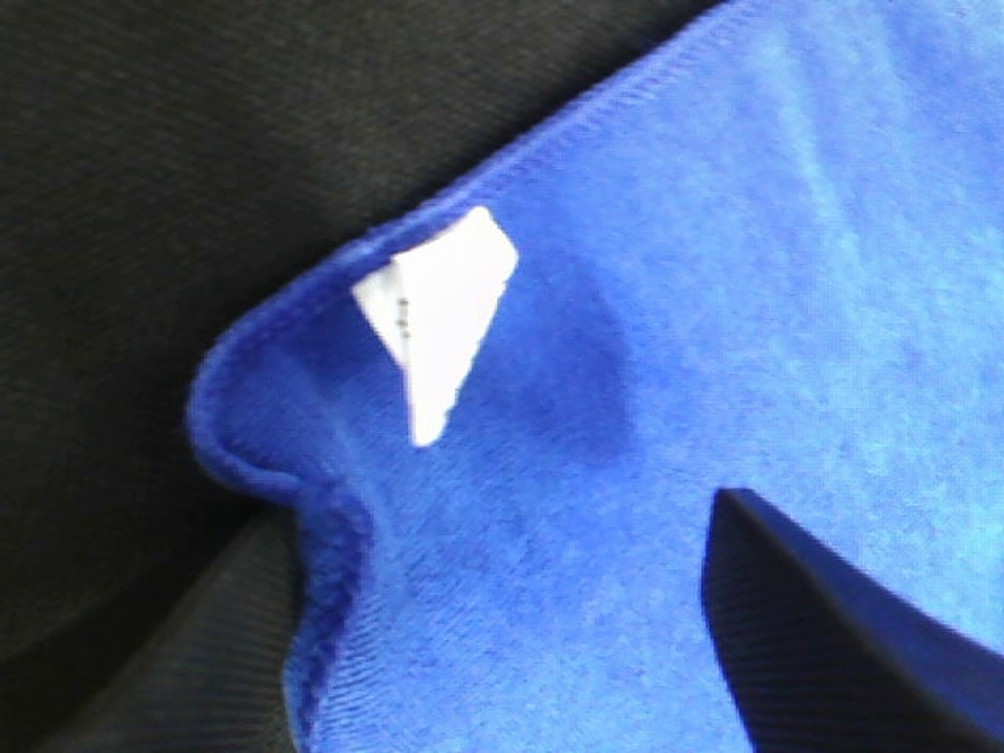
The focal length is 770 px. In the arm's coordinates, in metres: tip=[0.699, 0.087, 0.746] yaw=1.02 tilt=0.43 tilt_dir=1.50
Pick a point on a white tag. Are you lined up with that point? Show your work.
White tag: at (436, 314)
Spot straight below the gripper: (469, 515)
Error right in the image ≈ -0.006 m
Error up in the image ≈ 0.035 m
Image right, in the arm's axes = (cos(yaw), sin(yaw)) = (cos(1.02), sin(1.02)) = (0.523, 0.852)
Image up, in the arm's axes = (-sin(yaw), cos(yaw)) = (-0.852, 0.523)
Move = error right × image right + error up × image up = -0.006 × (0.523, 0.852) + 0.035 × (-0.852, 0.523) = (-0.033, 0.013) m
Goal = tip + move = (0.699, 0.087) + (-0.033, 0.013) = (0.666, 0.100) m
Distance to move = √((-0.033)² + 0.013²) = 0.035 m
Lined up (within 0.02 m)? 0.035 ≥ 0.02, so no
